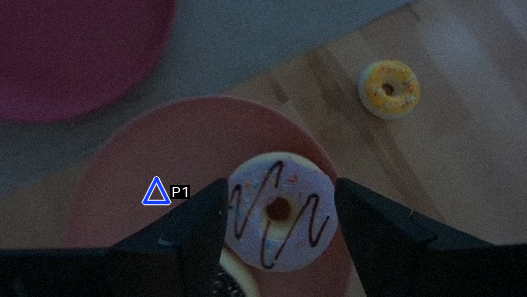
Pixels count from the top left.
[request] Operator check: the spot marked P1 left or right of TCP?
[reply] Left.
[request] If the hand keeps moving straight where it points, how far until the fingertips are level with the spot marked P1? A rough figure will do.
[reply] 3 inches.
